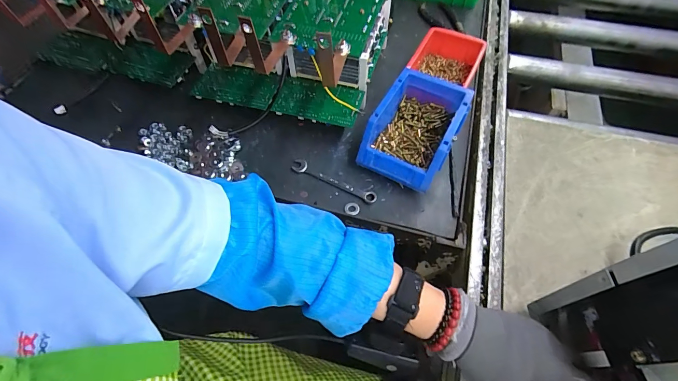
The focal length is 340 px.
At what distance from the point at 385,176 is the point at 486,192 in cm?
14.6

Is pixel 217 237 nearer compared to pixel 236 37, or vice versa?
pixel 217 237

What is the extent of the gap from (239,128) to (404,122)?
9.86 inches

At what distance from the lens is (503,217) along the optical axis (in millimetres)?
457

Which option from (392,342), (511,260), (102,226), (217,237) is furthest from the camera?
(511,260)

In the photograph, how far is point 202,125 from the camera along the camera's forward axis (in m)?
0.524

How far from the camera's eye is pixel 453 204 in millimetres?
451

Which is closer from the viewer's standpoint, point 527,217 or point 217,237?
point 217,237

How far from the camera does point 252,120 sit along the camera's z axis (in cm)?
51.7

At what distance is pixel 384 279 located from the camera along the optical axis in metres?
0.302

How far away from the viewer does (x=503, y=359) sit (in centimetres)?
29.7

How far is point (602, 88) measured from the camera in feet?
2.069

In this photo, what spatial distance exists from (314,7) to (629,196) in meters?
0.515

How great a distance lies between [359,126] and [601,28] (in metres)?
0.595

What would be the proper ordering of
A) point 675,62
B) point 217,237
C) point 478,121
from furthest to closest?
point 675,62
point 478,121
point 217,237

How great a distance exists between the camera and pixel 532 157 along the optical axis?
50.5 centimetres

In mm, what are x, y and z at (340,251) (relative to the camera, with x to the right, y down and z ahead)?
(1, 55, 305)

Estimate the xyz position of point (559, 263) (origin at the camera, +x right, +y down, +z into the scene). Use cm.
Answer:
(28.0, 9.2, 42.9)

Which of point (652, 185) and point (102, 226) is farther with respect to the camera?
point (652, 185)

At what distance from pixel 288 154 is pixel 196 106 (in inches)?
6.46

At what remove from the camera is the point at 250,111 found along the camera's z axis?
51.1cm

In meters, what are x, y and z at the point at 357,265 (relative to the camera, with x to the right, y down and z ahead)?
(0.017, 0.067, 0.301)

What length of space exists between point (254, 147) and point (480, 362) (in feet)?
1.298
